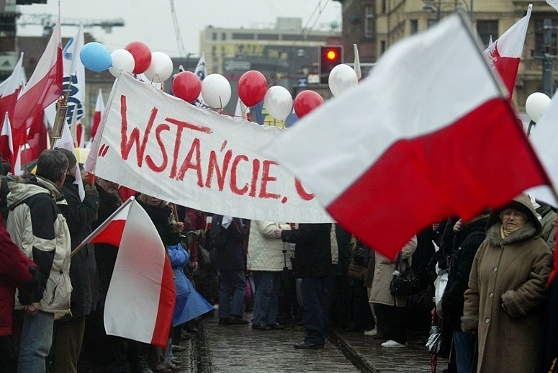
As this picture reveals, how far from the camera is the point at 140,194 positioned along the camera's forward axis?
33.3ft

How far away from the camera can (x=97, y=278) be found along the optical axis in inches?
369

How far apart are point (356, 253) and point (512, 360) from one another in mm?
7178

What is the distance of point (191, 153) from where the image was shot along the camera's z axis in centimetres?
918

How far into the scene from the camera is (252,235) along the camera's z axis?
1521 cm

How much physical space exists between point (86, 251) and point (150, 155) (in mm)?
908

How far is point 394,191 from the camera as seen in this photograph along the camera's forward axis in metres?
4.57

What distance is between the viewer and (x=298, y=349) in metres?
12.8

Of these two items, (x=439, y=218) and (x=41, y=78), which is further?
(x=41, y=78)

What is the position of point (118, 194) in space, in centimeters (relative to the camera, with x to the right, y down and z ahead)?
(-147, 7, 1040)

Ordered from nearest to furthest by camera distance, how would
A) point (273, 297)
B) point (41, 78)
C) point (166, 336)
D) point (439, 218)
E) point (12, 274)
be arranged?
point (439, 218) → point (12, 274) → point (166, 336) → point (41, 78) → point (273, 297)

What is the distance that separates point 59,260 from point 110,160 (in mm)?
1285

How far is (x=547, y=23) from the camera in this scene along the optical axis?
28284 mm

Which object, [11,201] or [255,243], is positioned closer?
[11,201]

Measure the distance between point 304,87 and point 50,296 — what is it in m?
56.9

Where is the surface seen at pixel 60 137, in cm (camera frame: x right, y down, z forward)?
(-184, -42, 957)

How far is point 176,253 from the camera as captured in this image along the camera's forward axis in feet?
34.3

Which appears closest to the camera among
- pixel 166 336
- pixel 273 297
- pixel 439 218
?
pixel 439 218

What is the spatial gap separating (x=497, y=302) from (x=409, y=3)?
5387 cm

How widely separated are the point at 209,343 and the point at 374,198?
9.08m

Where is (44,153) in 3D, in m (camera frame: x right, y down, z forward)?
(-1.68, -0.23, 8.13)

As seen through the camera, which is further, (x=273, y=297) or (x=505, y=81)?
(x=273, y=297)

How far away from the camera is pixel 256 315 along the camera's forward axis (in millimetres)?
14915
